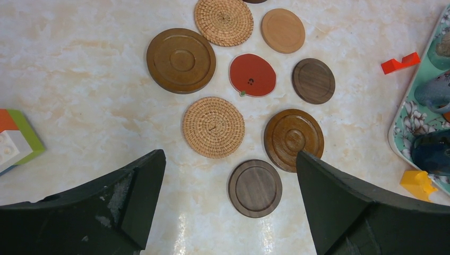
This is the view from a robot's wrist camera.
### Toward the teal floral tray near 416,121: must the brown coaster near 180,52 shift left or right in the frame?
right

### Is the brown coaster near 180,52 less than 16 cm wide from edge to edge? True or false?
True.

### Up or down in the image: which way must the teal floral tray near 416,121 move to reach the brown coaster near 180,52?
up

